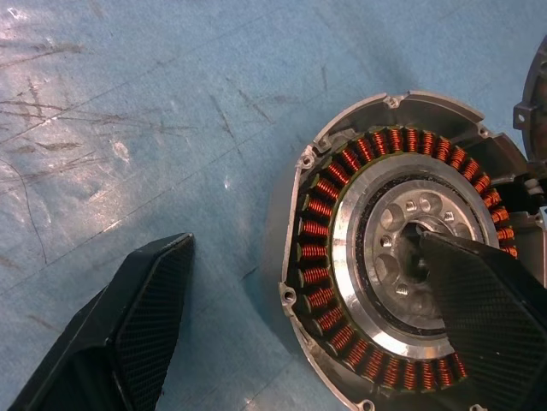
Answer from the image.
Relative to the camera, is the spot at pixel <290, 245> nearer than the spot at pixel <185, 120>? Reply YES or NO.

YES

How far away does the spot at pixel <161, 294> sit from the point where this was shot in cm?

7.5

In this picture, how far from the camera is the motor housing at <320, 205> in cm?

10.0

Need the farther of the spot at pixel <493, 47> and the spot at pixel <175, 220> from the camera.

spot at pixel <493, 47>

